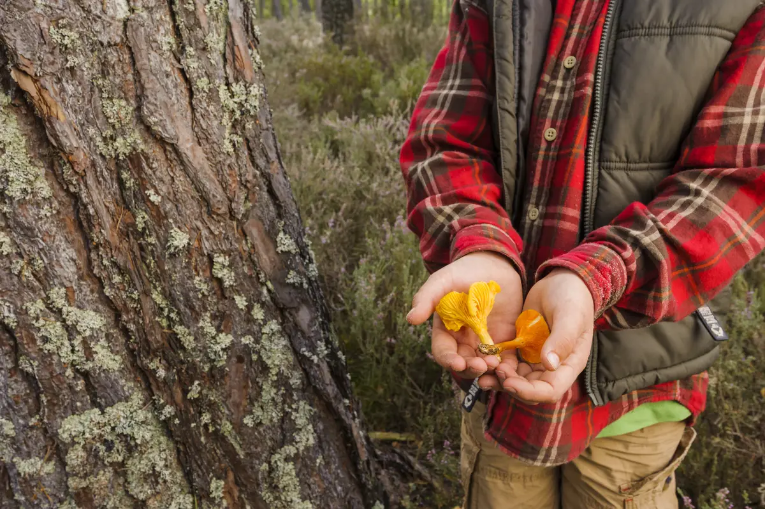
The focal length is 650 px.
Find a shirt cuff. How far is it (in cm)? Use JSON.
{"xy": [593, 272], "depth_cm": 64.9}
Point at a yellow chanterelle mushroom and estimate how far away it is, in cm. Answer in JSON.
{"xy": [470, 309], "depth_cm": 66.9}
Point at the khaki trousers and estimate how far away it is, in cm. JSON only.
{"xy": [577, 478], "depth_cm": 87.8}
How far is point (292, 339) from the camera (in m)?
0.897
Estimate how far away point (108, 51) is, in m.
0.713
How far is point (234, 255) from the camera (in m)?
0.832
